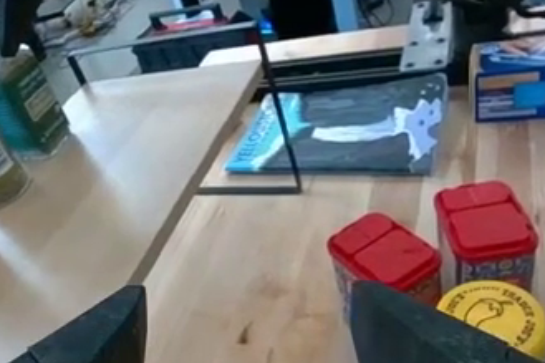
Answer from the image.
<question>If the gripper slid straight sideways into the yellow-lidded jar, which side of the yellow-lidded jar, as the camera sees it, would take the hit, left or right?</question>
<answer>left</answer>
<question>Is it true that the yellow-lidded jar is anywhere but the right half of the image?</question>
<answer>no</answer>
